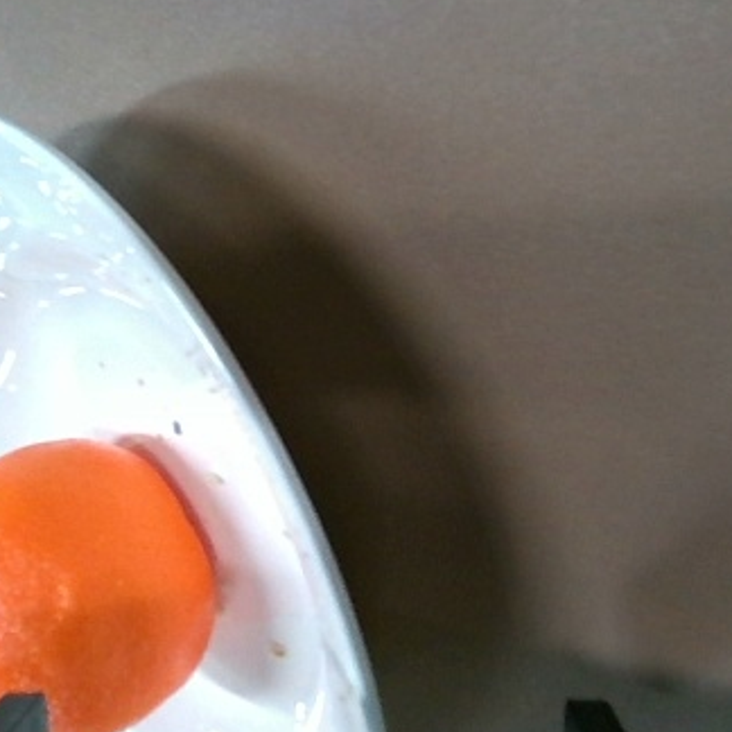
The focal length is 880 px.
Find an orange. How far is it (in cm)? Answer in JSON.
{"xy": [66, 577], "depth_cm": 18.8}
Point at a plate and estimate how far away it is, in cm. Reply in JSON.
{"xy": [28, 319], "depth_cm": 23.3}
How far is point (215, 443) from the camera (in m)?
0.196
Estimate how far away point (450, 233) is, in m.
0.136
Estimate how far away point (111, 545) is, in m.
0.195
